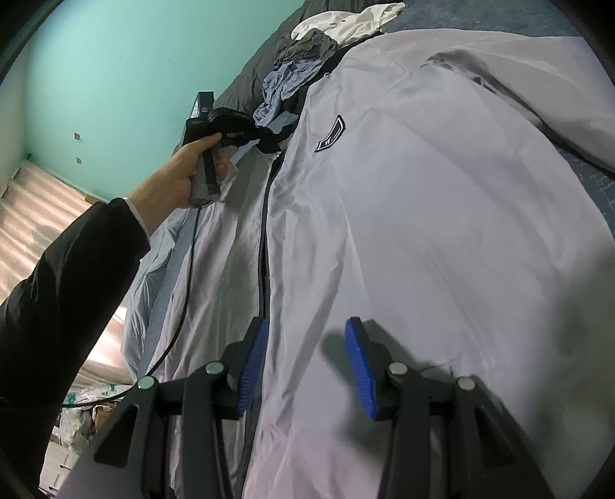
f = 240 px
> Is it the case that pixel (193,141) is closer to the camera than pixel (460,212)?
no
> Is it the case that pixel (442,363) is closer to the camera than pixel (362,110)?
yes
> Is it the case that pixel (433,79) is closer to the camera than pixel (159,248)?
yes
